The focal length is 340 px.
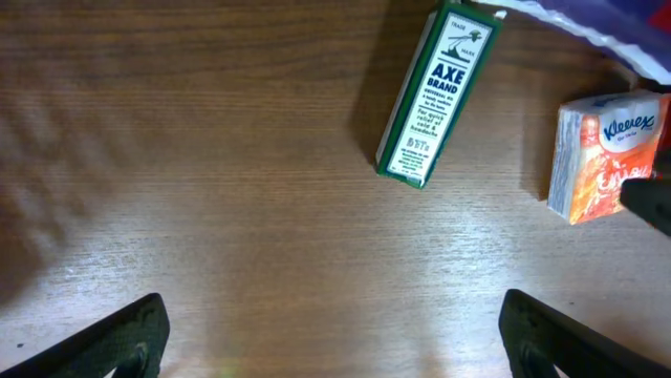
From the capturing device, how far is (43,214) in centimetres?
21.1

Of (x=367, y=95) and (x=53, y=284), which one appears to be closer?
(x=367, y=95)

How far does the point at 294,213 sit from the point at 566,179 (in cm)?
17.5

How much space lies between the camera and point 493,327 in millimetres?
296

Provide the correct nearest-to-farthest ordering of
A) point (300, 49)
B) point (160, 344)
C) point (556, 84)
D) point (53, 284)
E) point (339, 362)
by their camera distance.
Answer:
point (160, 344), point (300, 49), point (556, 84), point (53, 284), point (339, 362)

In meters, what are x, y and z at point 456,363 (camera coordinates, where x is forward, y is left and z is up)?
(0.314, -0.112, -0.162)

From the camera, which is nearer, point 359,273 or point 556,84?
point 556,84

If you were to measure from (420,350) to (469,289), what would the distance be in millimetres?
75

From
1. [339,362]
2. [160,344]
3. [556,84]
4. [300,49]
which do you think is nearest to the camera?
[160,344]

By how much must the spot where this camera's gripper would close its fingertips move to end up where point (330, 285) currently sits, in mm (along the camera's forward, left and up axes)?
(162, 3, -38)

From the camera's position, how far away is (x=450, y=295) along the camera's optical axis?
0.900 ft

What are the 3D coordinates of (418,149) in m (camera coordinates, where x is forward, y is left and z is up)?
(0.186, -0.045, 0.022)

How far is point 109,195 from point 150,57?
0.298 feet

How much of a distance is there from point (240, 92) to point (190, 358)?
8.74 inches

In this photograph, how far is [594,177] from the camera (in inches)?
8.00

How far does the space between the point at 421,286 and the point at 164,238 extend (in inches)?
7.54

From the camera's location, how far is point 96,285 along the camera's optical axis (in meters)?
0.238

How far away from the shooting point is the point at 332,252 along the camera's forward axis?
0.244 meters

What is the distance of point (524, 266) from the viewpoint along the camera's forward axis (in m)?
0.268

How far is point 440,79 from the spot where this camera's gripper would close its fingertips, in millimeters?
129

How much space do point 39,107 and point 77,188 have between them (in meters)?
0.049

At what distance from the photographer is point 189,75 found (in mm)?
184

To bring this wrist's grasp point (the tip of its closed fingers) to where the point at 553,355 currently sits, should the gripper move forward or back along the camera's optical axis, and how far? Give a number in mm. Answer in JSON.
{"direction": "back", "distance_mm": 21}

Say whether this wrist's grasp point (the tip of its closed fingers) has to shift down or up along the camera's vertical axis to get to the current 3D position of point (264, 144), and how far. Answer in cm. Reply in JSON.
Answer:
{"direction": "up", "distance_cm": 6.1}

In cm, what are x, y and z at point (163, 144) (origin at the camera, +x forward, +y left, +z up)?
(19.9, 10.2, 2.7)

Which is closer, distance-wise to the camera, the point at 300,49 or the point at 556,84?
the point at 300,49

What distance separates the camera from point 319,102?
0.646 feet
